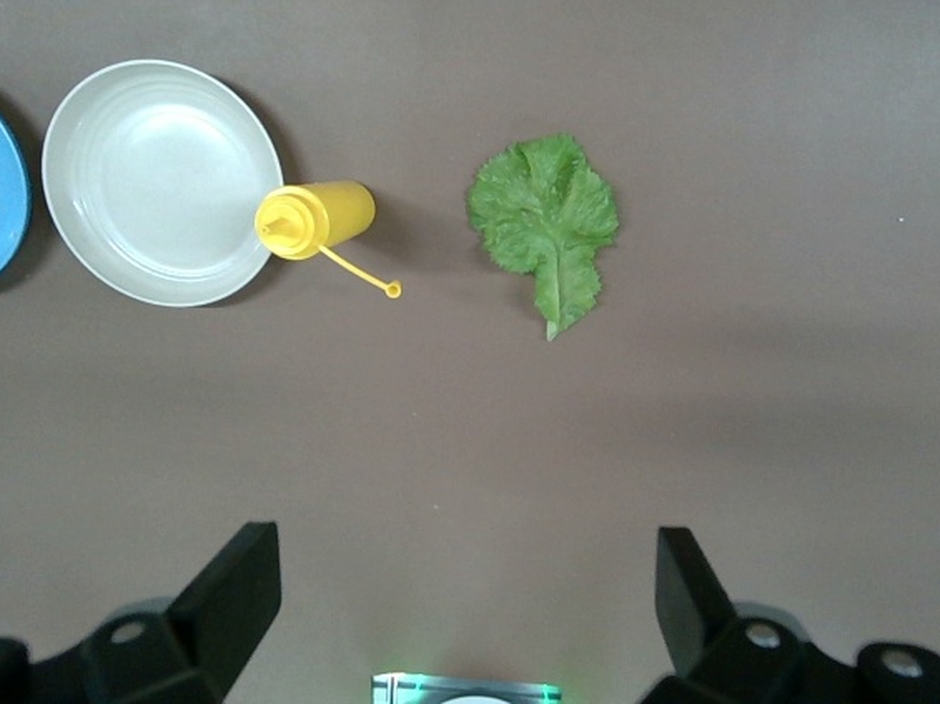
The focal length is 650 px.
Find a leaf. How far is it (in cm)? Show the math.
Location: (539, 205)
Edges: (502, 153), (598, 291)
Apparent span = sqrt((598 - 502)^2 + (291 - 153)^2) = 168 px
Physical span: about 13.9 cm
Distance from the camera = focal length * physical span / apparent span = 650 * 13.9 / 168 = 53.8 cm
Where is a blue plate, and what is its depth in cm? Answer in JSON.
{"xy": [4, 175], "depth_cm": 53.0}
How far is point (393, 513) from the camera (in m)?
0.616
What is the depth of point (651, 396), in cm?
58.3
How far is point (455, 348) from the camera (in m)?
0.576
